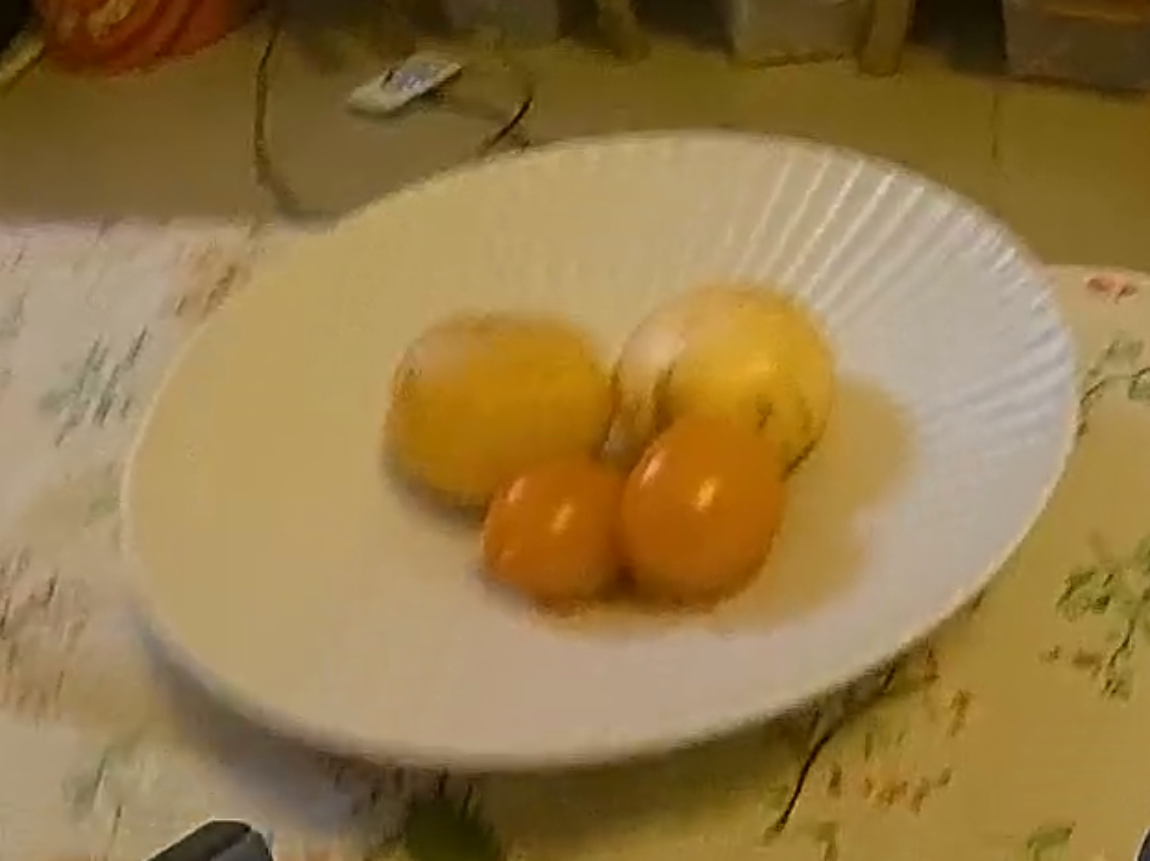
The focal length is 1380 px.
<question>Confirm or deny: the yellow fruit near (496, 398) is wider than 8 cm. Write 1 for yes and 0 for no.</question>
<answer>0</answer>
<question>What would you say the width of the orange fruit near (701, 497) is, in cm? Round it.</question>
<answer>3 cm</answer>
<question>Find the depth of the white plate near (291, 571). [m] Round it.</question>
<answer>0.28 m</answer>
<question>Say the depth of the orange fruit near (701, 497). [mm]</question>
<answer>268 mm</answer>
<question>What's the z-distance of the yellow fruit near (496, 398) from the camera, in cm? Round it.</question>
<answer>29 cm</answer>
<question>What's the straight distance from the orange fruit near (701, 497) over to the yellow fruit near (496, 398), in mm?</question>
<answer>56 mm</answer>
